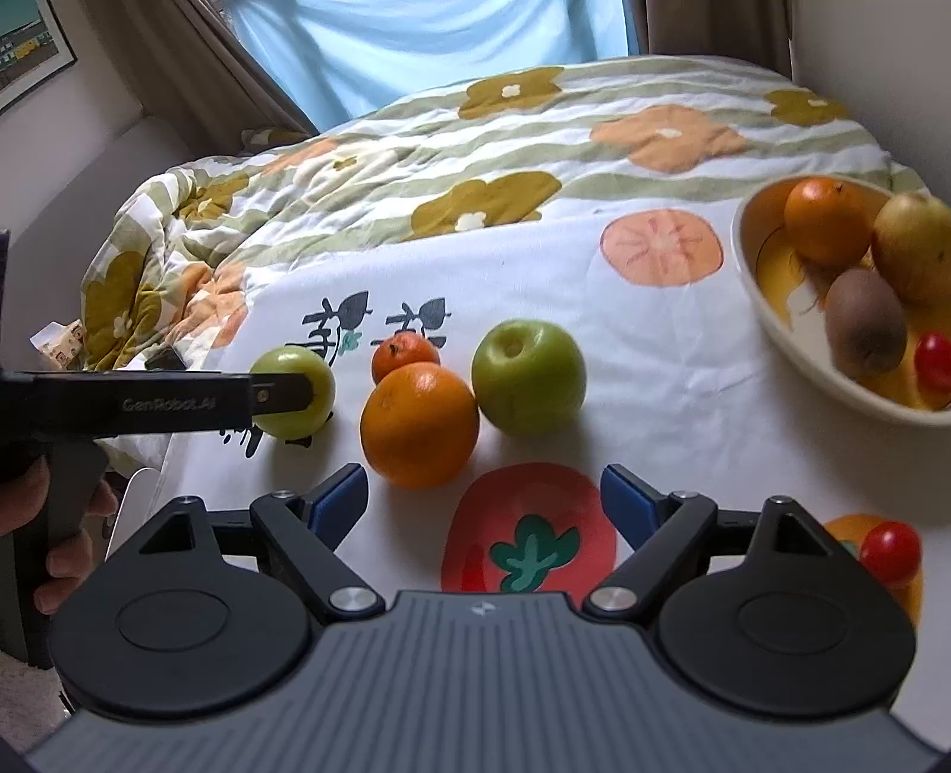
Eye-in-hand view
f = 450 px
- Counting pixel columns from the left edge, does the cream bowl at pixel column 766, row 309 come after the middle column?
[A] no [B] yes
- [B] yes
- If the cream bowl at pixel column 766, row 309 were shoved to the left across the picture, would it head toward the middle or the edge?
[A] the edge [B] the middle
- [B] the middle
